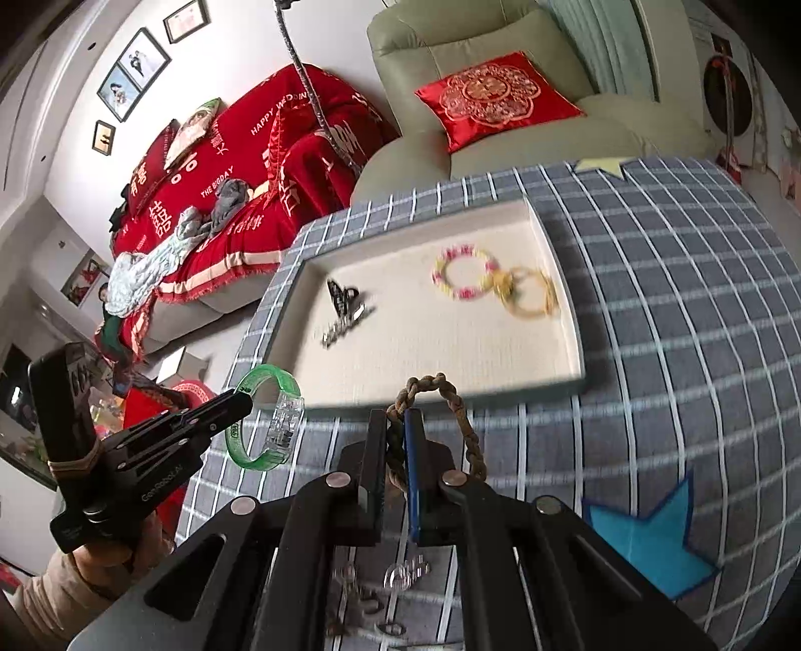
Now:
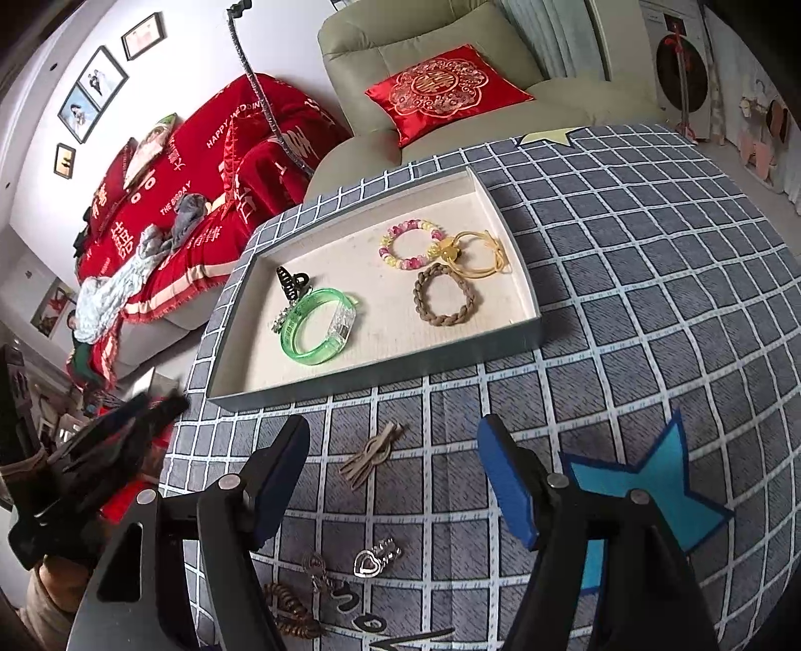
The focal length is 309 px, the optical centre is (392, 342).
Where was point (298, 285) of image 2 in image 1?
[347, 299]
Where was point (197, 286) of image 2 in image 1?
[235, 272]
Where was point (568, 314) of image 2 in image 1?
[609, 365]
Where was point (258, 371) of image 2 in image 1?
[303, 381]
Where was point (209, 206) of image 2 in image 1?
[251, 192]
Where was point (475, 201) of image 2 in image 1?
[530, 232]
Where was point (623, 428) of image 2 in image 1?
[640, 480]
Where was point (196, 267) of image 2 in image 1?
[236, 253]
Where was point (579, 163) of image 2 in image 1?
[632, 199]
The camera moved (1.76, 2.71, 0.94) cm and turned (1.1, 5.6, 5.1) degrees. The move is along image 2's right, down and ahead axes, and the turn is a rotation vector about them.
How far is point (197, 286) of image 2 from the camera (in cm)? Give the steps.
In image 1: (235, 272)
Lens distortion: too large to triangulate
Depth ≈ 105.5 cm
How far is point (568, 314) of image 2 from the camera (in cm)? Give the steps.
In image 1: (609, 365)
Lens distortion: too large to triangulate
Depth ≈ 19.2 cm
